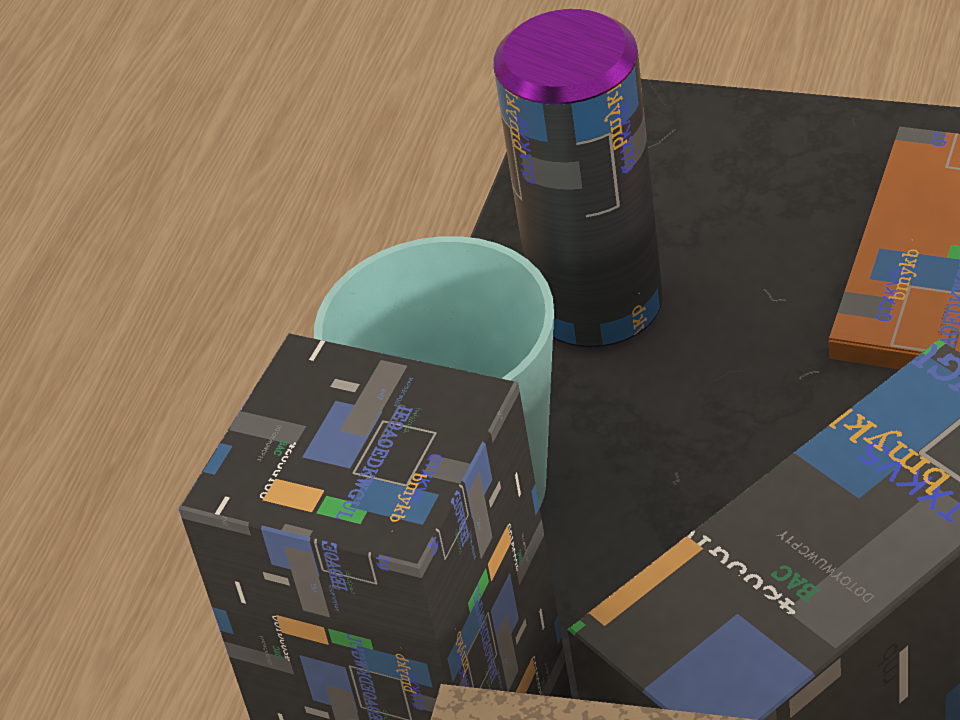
distance from camera to the can at pixel <582, 171>? Answer in a sentence.
It's 33.7 inches away.

distance from camera to the spot at pixel <485, 150>? Answer in a sentence.
It's 92.2 inches away.

distance from camera to the spot at pixel <509, 478>? Answer in a sentence.
It's 26.1 inches away.

distance from camera to the spot at pixel <734, 644>? Answer in a sentence.
It's 27.2 inches away.

distance from camera to the spot at pixel <73, 701>? Answer in a sentence.
It's 75.8 inches away.

distance from camera to the spot at pixel <833, 590>? Answer in a sentence.
It's 27.5 inches away.

